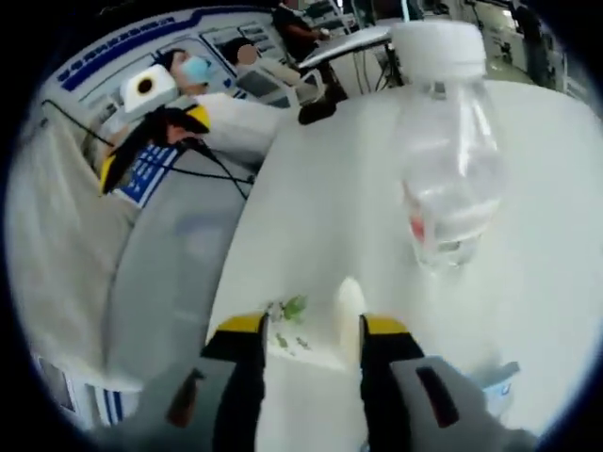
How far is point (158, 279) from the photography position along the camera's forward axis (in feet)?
0.814

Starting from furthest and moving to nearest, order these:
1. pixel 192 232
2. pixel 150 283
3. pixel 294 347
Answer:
pixel 192 232 → pixel 150 283 → pixel 294 347

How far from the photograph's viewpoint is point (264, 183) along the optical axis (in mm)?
364

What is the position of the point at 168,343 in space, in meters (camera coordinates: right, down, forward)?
(-0.236, 0.189, 0.222)

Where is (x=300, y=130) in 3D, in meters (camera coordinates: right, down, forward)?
(-0.024, -0.231, 0.421)

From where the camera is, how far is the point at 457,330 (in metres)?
0.113

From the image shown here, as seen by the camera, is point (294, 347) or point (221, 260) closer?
point (294, 347)

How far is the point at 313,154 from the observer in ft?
1.098

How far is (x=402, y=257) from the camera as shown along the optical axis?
0.172m

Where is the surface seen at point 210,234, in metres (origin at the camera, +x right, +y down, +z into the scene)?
(-0.181, 0.008, 0.326)

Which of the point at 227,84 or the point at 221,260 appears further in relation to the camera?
the point at 227,84

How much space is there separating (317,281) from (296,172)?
199 mm

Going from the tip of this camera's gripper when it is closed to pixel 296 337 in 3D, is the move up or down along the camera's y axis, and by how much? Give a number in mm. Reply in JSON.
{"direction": "down", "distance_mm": 19}

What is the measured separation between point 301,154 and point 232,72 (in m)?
2.522

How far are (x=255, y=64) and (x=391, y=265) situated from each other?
150.5 cm

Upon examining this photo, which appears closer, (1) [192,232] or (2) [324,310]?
(2) [324,310]

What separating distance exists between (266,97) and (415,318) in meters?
1.754

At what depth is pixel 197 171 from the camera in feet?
1.106

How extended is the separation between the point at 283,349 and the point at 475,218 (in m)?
0.149

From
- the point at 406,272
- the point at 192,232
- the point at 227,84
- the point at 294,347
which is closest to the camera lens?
the point at 294,347

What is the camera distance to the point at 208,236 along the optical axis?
323 millimetres

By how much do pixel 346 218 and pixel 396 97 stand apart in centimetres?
31.6

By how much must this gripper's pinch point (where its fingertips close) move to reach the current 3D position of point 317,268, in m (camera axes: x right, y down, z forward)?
(-0.004, -0.012, 0.086)

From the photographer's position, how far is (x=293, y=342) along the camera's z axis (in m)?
0.122

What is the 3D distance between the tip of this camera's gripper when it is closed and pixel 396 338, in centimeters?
5.7

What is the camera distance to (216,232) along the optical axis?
13.16 inches

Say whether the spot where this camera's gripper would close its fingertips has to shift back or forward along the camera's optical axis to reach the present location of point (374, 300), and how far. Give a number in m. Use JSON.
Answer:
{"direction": "forward", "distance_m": 0.038}
